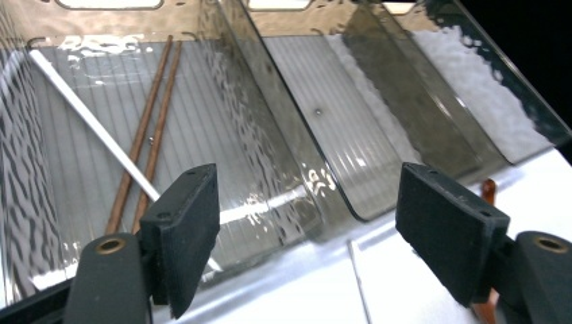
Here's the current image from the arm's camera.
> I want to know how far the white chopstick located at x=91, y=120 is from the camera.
About 9.1 inches
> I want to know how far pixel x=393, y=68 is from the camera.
About 13.2 inches
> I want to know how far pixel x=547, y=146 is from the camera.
About 13.1 inches
